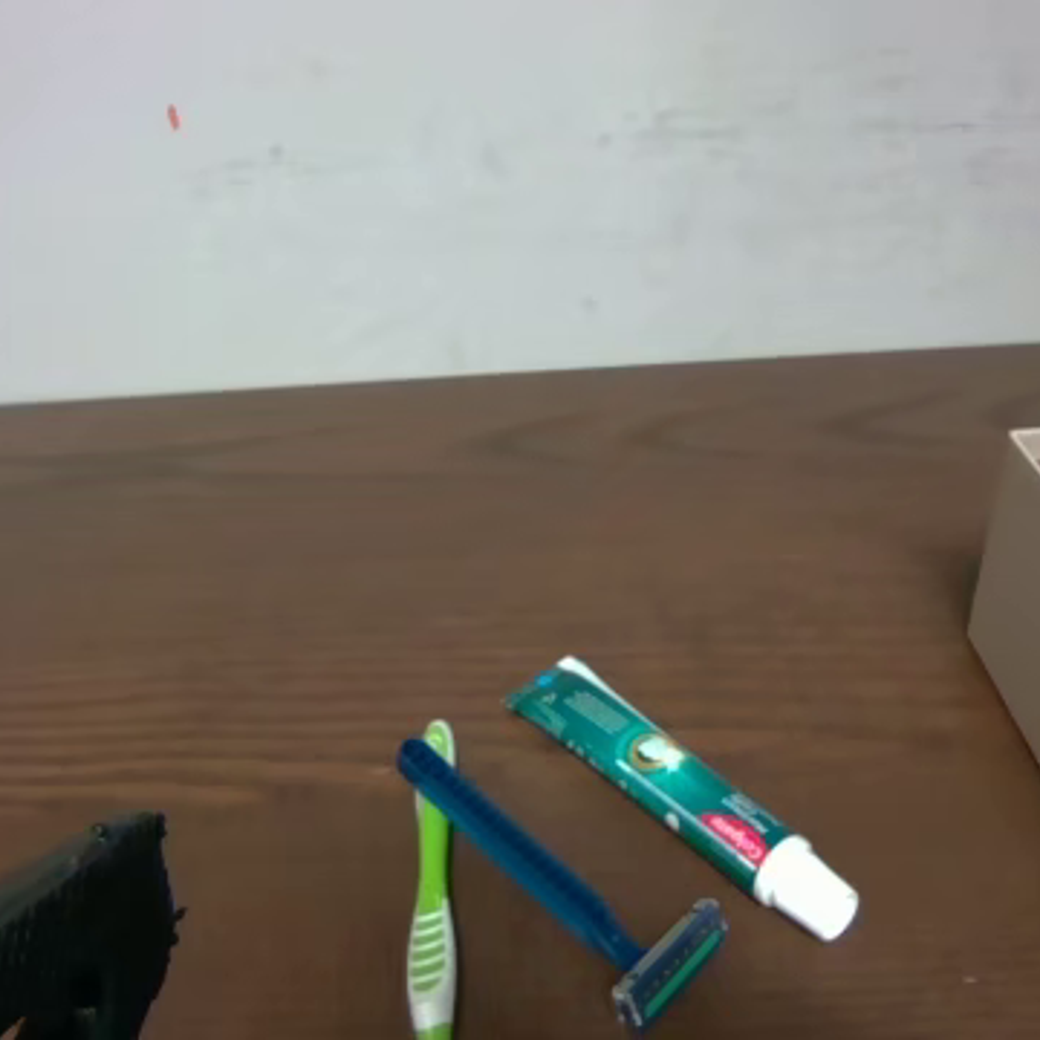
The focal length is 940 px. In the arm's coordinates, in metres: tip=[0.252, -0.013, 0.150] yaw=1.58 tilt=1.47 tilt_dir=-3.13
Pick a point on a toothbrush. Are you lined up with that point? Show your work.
Toothbrush: at (437, 925)
Spot straight below the gripper: below the picture
Error right in the picture ≈ -0.046 m
Error up in the picture ≈ 0.095 m
Picture right, in the arm's axes = (cos(yaw), sin(yaw)) = (cos(1.58), sin(1.58)) = (-0.009, 1.000)
Picture up, in the arm's axes = (-sin(yaw), cos(yaw)) = (-1.000, -0.009)
Move = error right * picture right + error up * picture up = -0.046 * (-0.009, 1.000) + 0.095 * (-1.000, -0.009) = (-0.095, -0.047) m
Goal = tip + move = (0.252, -0.013) + (-0.095, -0.047) = (0.157, -0.060) m
Length of the move = sqrt((-0.095)^2 + (-0.047)^2) = 0.106 m
Lined up (within 0.02 m)? 0.106 >= 0.02, so no
